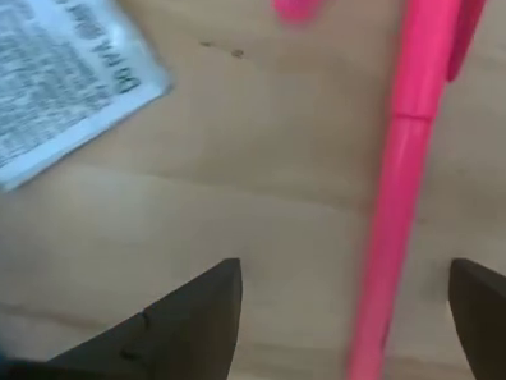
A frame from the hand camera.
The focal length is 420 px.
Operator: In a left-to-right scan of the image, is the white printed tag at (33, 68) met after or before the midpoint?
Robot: before
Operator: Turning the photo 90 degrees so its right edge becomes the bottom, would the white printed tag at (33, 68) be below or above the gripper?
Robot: above
